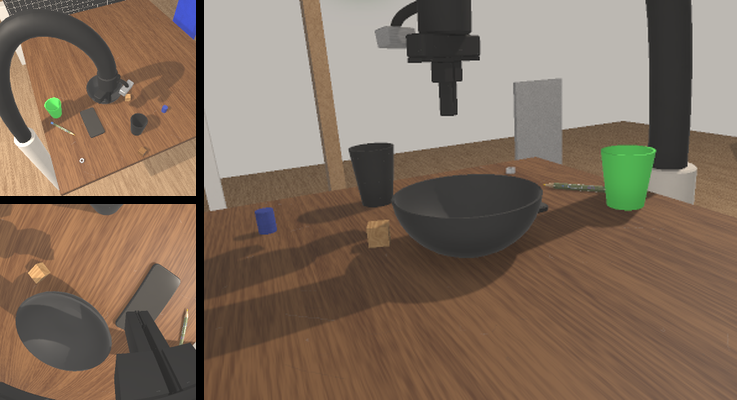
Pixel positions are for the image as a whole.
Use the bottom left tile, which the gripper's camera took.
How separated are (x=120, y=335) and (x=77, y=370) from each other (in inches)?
4.50

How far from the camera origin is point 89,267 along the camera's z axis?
22.3 cm

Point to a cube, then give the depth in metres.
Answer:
(39, 272), 0.207 metres

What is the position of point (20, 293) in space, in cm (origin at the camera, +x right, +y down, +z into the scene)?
(-16.8, -1.0, 25.5)

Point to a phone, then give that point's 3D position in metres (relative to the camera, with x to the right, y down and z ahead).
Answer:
(152,294), at (0.098, -0.011, 0.228)

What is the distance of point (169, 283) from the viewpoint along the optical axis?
218 mm

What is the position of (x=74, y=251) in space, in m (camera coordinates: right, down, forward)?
(-0.041, -0.084, 0.213)

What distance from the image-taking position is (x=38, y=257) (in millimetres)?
221

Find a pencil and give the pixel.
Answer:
(184, 328)

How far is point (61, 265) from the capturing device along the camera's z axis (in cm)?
22.4

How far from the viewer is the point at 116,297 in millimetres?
243

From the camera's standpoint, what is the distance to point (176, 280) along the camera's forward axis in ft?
0.706

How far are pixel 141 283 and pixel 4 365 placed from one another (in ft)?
1.814

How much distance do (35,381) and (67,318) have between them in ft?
1.142

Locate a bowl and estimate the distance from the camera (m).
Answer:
(63, 330), 0.278 m

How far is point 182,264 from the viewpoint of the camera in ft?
0.688

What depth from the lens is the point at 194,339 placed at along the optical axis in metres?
0.285
